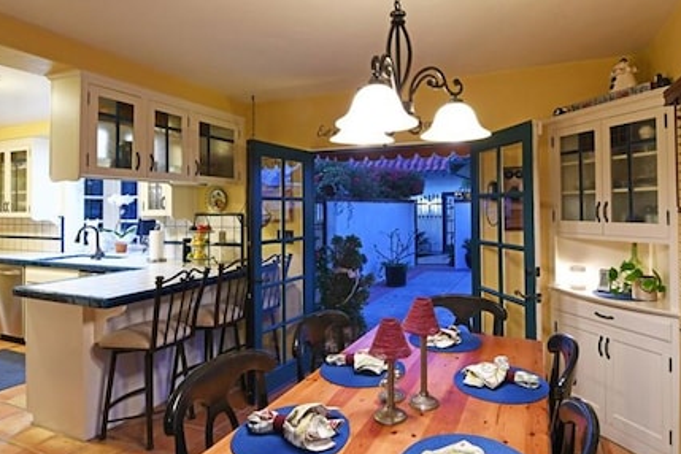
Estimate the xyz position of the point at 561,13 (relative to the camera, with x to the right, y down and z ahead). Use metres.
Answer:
(1.16, -1.12, 2.12)

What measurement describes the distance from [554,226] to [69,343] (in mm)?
3194

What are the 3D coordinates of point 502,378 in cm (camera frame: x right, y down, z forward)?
(61, 56, 161)

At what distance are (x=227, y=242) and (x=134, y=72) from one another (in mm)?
1633

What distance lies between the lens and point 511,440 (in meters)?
1.26

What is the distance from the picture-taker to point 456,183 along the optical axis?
9608 mm

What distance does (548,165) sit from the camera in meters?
2.88

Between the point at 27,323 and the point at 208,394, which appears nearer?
the point at 208,394

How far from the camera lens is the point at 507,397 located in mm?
1519

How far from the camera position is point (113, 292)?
274 cm

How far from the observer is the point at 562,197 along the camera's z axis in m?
2.83

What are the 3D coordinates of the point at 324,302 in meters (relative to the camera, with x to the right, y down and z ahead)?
(-0.14, 0.73, 4.35)

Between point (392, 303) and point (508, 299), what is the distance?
3.80 meters

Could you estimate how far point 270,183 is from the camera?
3.41 meters

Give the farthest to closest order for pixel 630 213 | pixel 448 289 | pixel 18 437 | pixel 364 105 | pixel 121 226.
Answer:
pixel 448 289 > pixel 121 226 > pixel 18 437 > pixel 630 213 > pixel 364 105

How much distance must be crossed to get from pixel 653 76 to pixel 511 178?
1.04 meters

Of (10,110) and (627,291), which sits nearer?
(627,291)

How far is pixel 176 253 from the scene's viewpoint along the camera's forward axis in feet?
14.0

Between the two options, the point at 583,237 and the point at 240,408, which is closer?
the point at 583,237

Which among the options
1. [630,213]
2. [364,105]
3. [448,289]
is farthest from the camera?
[448,289]

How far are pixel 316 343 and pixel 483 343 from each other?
2.72ft

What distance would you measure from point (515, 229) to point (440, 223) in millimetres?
8811

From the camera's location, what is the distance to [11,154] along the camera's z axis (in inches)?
201
